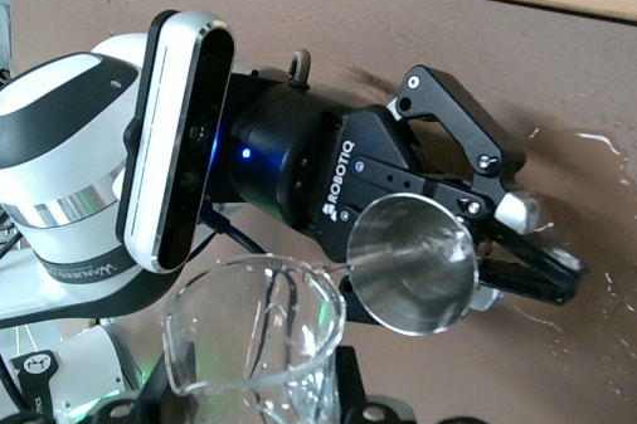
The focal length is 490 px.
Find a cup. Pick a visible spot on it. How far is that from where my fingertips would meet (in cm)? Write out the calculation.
Where the fingertips would meet: at (262, 371), depth ≈ 16.4 cm
Cup: at (254, 327), depth ≈ 16.3 cm
Forward = object depth - fingertip depth = 16.3 - 16.4 = -0.1 cm
Right of the fingertips ≈ -0.3 cm
Down from the fingertips ≈ -1.5 cm
Distance = √(forward² + right² + down²) = √((-0.1)² + (-0.3)² + (-1.5)²) = 1.5 cm
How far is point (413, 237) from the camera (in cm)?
18.9
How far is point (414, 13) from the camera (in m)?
0.31
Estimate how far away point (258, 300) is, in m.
0.16
